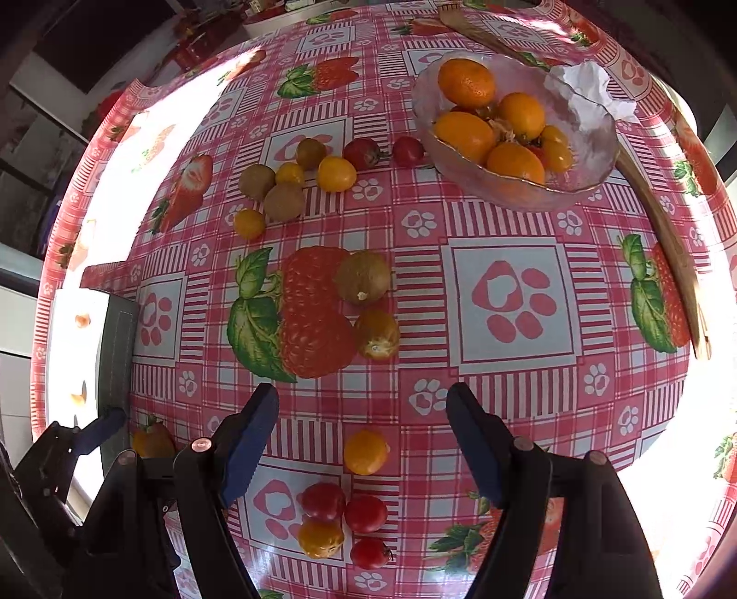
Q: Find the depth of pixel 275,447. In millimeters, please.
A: In this image, the depth of pixel 275,447 is roughly 144 mm.
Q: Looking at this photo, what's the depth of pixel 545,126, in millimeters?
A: In camera coordinates, pixel 545,126 has a depth of 127 mm.
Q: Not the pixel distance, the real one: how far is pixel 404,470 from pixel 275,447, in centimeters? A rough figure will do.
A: Straight-line distance, pixel 404,470 to pixel 275,447: 7 cm.
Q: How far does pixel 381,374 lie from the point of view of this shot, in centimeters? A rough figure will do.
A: Along the camera's viewing axis, pixel 381,374 is 14 cm out.
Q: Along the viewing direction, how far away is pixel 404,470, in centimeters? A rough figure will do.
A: Pixel 404,470 is at a depth of 13 cm.
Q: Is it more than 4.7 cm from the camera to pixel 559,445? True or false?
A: True.
